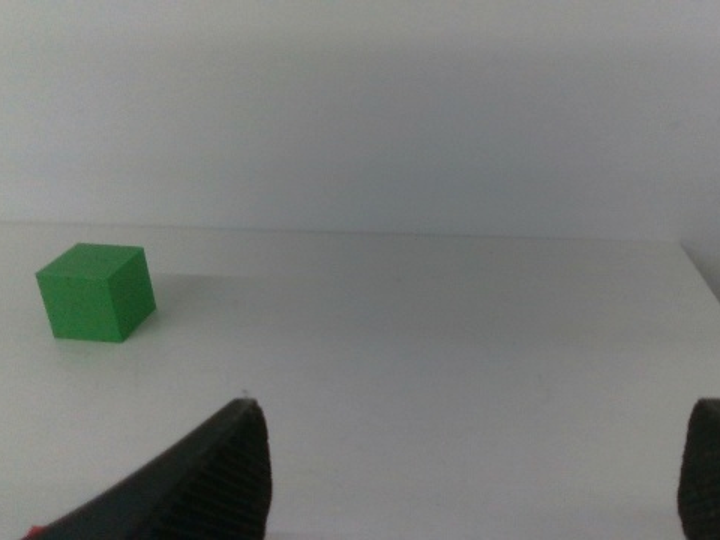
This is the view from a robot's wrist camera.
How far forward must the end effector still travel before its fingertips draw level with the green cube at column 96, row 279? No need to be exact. About 13 in, forward only.
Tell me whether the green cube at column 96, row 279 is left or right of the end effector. Pretty sure it's left.
